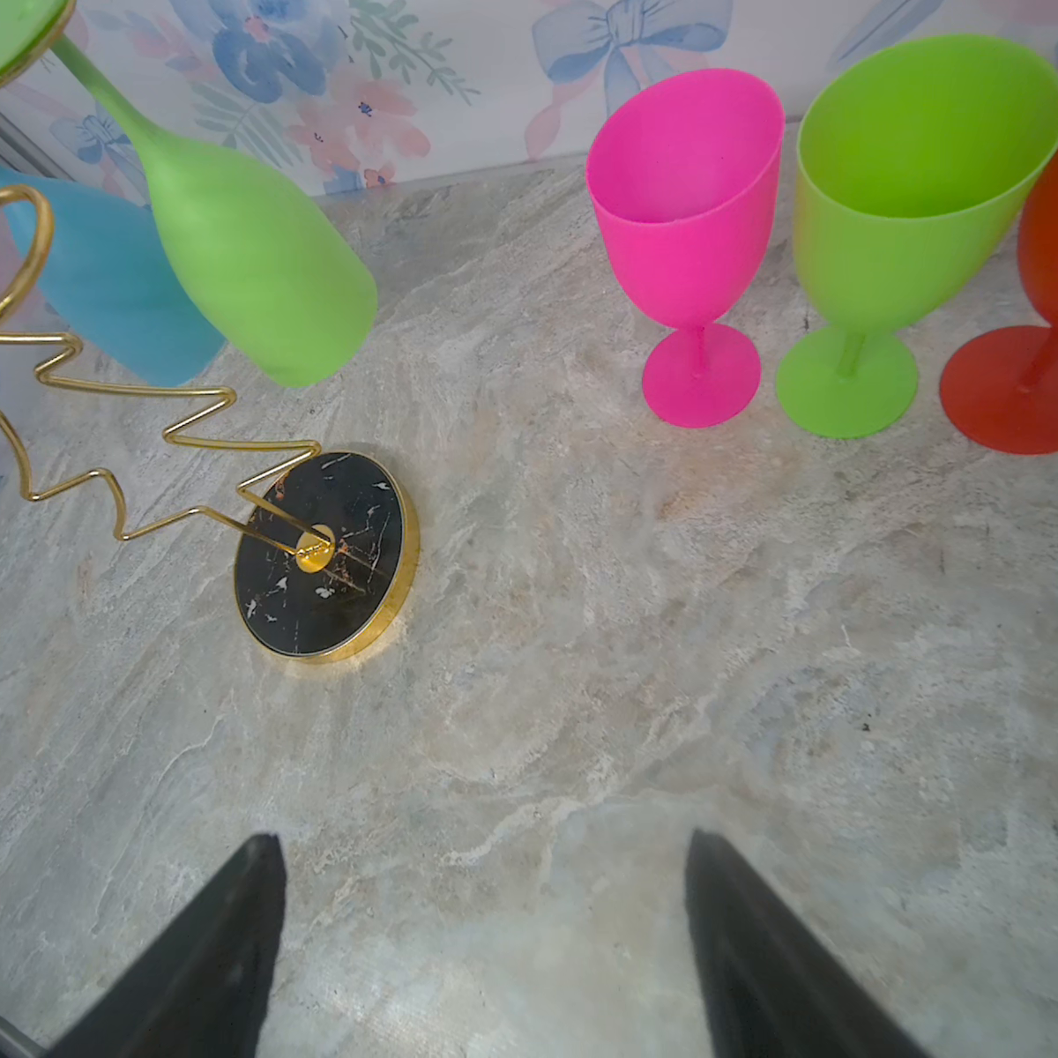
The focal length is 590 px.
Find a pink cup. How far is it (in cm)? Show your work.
Pixel: (683, 163)
Edge pixels: (603, 238), (764, 254)
Size in the image = √((764 − 603)² + (254 − 238)²) = 162 px
Actual size ≈ 7.4 cm
Distance from the camera = focal length × actual size / size in the image = 590 × 7.4 / 162 = 27.0 cm
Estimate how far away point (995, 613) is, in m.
0.300
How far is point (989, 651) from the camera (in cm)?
29.6
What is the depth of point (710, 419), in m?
0.386
